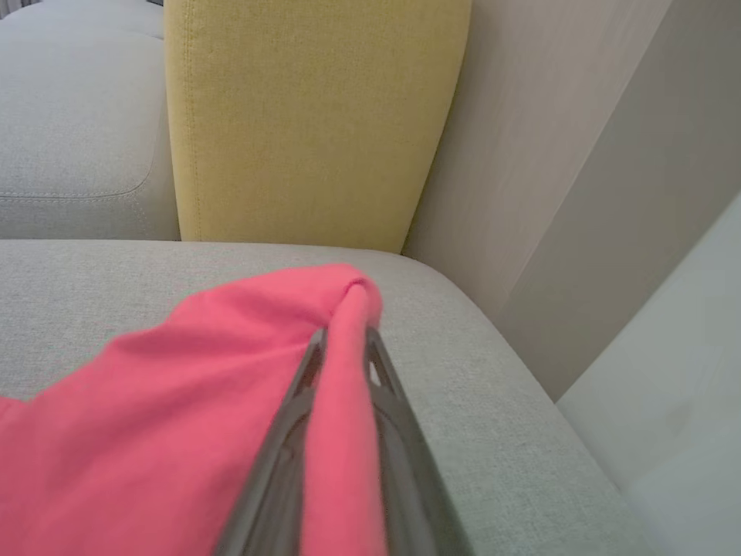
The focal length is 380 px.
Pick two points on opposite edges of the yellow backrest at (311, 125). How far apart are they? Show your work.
True size ~ 29.9 cm
Endpoints: (170, 125), (443, 125)
Size in the image = 443 - 170 = 273 px
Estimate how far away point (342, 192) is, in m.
0.451
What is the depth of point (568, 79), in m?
0.316
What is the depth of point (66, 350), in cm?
21.9
